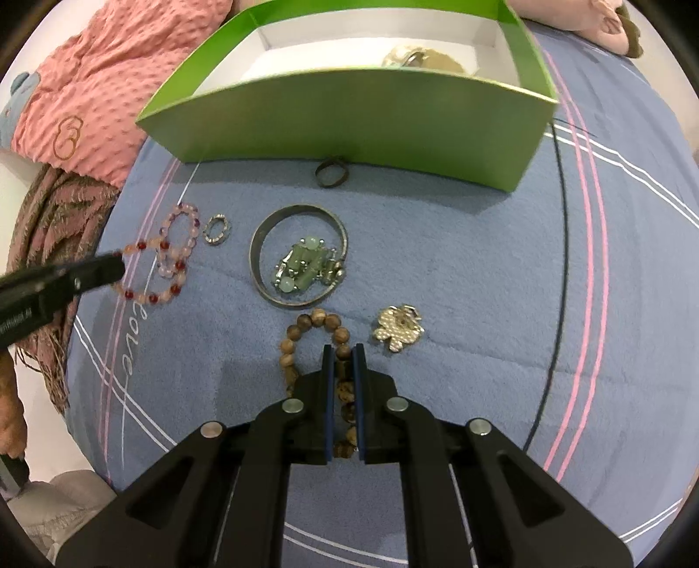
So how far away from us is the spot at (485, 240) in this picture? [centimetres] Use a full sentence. The spot at (485, 240) appears at a camera distance of 13.1 cm.
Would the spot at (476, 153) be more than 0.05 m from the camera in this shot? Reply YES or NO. YES
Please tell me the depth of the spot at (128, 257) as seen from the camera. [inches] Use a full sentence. From the lens, the spot at (128, 257) is about 7.9 in away.
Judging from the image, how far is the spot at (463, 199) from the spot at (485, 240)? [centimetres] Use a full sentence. The direct distance between the spot at (463, 199) and the spot at (485, 240) works out to 2.8 cm.
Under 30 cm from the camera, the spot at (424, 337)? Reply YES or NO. YES
